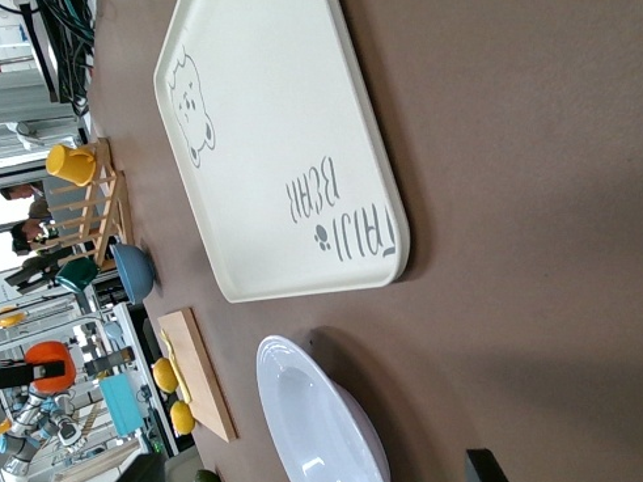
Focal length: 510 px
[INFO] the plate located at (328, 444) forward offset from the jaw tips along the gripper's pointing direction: 28.9 cm
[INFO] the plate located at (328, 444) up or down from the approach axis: down
